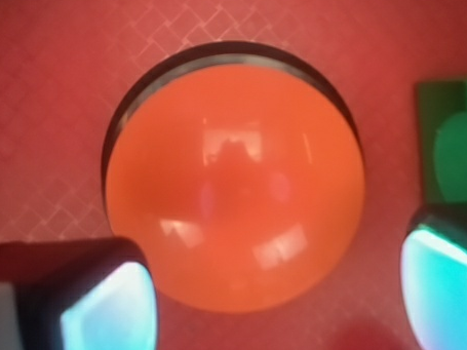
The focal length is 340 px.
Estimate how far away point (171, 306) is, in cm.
13.2
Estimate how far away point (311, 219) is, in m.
0.099
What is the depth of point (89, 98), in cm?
11.5
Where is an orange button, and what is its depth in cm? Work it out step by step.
Location: (234, 193)
Opposite edges: (162, 88), (314, 283)
Size in pixels = √((314 - 162)² + (283 - 88)²) = 247 px
Physical size ≈ 7.2 cm
Distance from the camera = focal length × physical size / size in pixels = 340 × 7.2 / 247 = 9.9 cm
